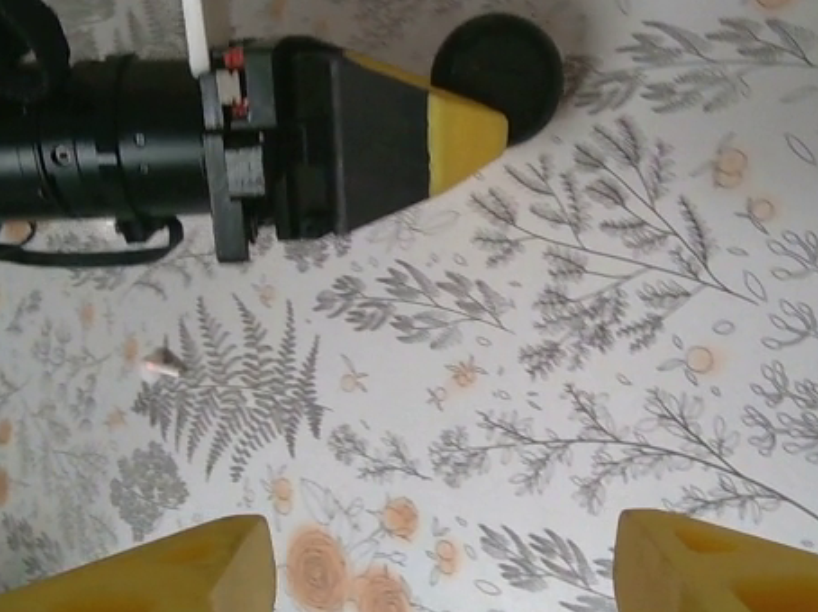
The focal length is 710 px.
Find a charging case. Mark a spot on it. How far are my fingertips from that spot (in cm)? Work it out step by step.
Where the fingertips would meet: at (444, 544), depth ~ 9.3 cm
Charging case: at (498, 74), depth ~ 25.5 cm
Ahead = object depth - fingertip depth = 25.5 - 9.3 = 16.2 cm
Right of the fingertips ~ 2.1 cm
Down from the fingertips ~ -10.9 cm
Total distance = sqrt(ahead**2 + right**2 + down**2) = sqrt(16.2**2 + 2.1**2 + (-10.9)**2) = 19.6 cm
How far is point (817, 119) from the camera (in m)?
0.230
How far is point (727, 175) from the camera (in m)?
0.244
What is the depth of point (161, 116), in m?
0.222
